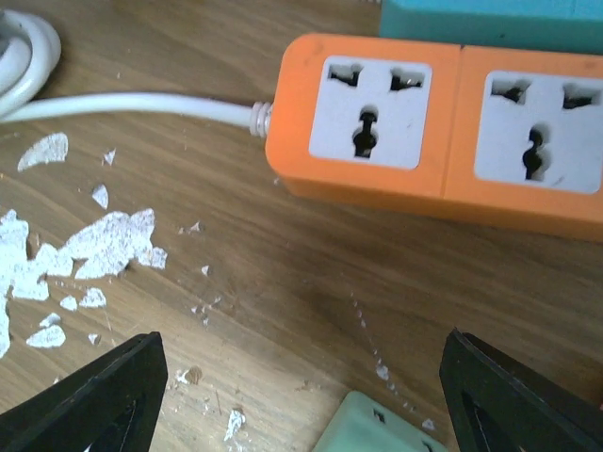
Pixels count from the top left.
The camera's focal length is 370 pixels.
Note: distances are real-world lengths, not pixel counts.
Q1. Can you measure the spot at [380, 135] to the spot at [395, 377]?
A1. 3.4 in

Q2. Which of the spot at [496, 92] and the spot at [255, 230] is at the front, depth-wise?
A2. the spot at [496, 92]

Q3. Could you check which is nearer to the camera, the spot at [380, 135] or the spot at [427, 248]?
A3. the spot at [380, 135]

